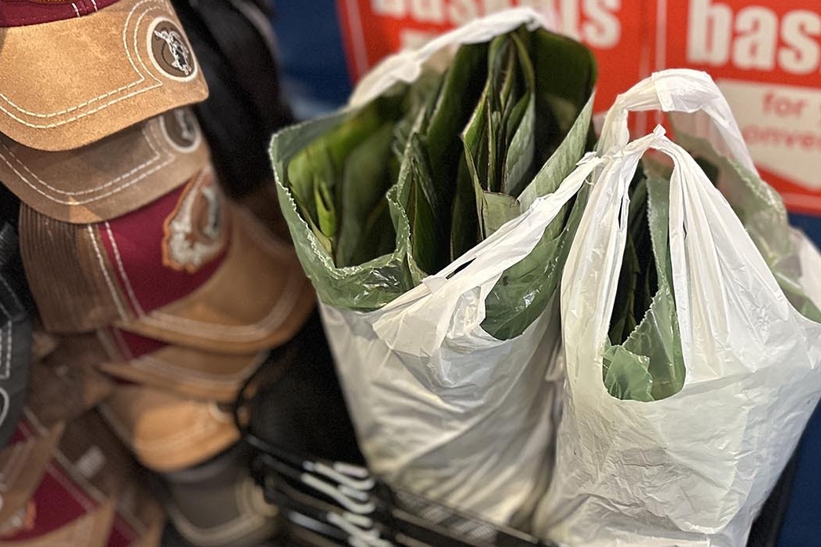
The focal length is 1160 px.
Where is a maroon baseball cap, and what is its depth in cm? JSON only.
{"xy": [169, 272], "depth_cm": 93.6}
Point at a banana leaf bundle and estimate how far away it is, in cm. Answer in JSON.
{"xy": [441, 173], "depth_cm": 88.3}
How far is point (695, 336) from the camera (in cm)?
77.4
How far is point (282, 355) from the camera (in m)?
1.078
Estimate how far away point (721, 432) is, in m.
0.785
